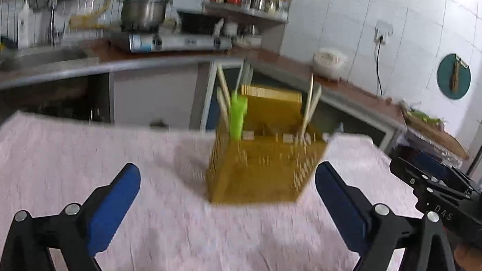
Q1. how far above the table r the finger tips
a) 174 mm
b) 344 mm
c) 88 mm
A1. a) 174 mm

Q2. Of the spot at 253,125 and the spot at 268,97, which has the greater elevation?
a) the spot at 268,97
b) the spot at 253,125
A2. a) the spot at 268,97

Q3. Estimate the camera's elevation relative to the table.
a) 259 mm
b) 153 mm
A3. a) 259 mm

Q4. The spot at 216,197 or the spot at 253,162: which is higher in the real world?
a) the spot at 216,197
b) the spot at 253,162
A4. b) the spot at 253,162

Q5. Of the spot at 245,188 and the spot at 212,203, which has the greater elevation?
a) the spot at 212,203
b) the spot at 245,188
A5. b) the spot at 245,188

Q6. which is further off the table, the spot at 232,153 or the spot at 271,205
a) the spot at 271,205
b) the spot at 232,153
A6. b) the spot at 232,153

